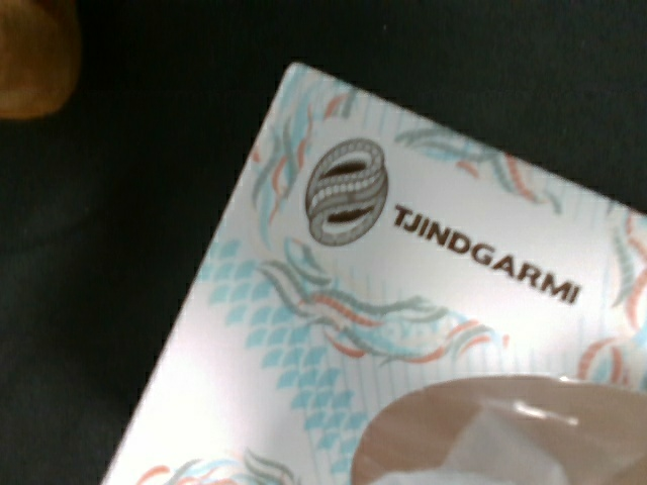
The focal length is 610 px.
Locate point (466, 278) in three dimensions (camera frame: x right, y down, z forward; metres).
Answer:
(0.025, 0.006, 0.109)

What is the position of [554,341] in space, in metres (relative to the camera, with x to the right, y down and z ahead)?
(0.040, 0.017, 0.108)

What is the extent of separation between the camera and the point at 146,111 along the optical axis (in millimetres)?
204

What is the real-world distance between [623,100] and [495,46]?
45 mm

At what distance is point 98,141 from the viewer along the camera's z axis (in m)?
0.204

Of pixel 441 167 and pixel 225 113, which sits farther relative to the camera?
pixel 225 113

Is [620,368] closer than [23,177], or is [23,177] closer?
[620,368]

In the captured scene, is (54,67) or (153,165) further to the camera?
(153,165)

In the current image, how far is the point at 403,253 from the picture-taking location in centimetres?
10.9

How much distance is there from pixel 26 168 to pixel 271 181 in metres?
0.131

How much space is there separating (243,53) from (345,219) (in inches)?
4.52

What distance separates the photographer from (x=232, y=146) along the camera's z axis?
0.666 feet

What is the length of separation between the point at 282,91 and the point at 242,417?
5.8 cm

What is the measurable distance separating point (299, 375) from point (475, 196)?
44 mm

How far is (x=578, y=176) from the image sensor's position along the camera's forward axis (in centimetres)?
20.2

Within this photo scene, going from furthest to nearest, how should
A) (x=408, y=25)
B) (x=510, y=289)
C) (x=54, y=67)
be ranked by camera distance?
(x=408, y=25) → (x=54, y=67) → (x=510, y=289)

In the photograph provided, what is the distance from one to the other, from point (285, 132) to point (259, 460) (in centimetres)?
5.8

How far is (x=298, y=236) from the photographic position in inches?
4.29

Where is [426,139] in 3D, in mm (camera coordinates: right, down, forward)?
(18, -18, 109)

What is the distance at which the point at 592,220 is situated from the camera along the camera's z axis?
10.9cm

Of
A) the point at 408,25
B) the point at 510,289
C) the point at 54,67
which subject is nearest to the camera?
the point at 510,289

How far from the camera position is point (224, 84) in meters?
0.203

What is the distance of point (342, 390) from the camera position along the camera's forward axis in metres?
0.109
